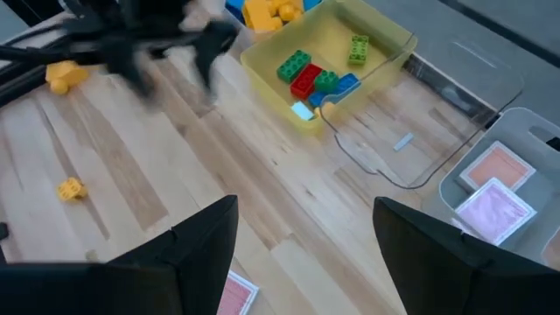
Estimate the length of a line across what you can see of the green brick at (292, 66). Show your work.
Actual size ≈ 7.0 cm
Endpoints: (281, 78), (306, 53)
Apparent size = √((306 − 281)² + (78 − 53)²) = 35 px
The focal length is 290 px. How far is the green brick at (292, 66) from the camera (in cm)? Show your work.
Depth = focal length × actual size ÷ apparent size = 290 × 7.0 ÷ 35 = 58.0 cm
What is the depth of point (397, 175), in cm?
45.0
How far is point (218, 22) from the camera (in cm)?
33.3
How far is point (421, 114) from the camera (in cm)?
49.2
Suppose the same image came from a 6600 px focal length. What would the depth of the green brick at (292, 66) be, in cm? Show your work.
Depth = focal length × actual size ÷ apparent size = 6600 × 7.0 ÷ 35 = 1320.0 cm
